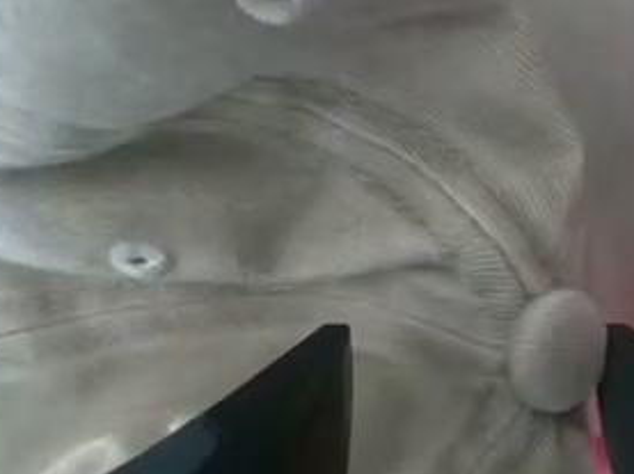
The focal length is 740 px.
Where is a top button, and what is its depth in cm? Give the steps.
Position in the image: (555, 346)
Edges: (550, 413), (563, 290)
Span in pixels = √((563 − 550)² + (413 − 290)²) = 124 px
Actual span ≈ 1.7 cm
Distance from the camera = focal length × actual span ÷ span in pixels = 740 × 1.7 ÷ 124 = 10.1 cm
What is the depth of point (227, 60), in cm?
8.6
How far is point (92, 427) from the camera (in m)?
0.126
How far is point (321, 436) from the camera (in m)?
0.084
